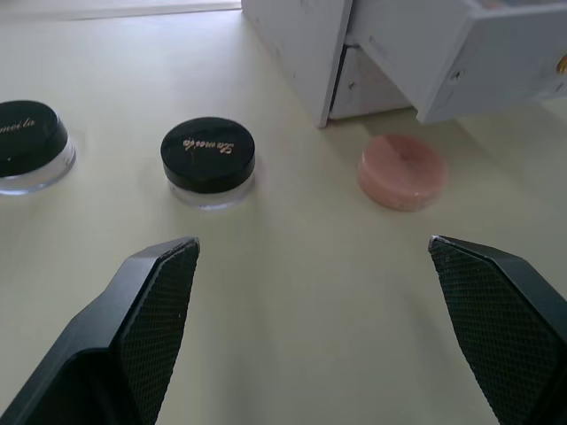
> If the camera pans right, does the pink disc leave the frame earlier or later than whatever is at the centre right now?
Later.
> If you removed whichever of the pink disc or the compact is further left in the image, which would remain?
The pink disc.
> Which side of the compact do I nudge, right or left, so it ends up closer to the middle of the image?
Left.
